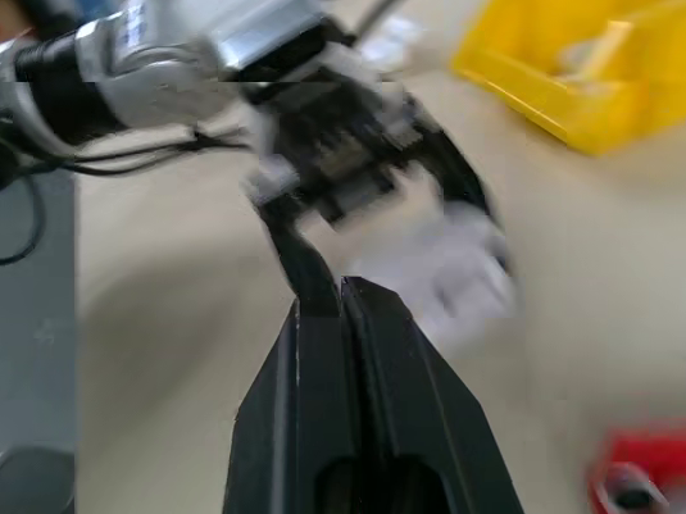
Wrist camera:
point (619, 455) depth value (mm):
189
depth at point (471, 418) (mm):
64
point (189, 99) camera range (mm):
257
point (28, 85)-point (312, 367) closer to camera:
point (312, 367)
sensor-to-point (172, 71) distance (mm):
239
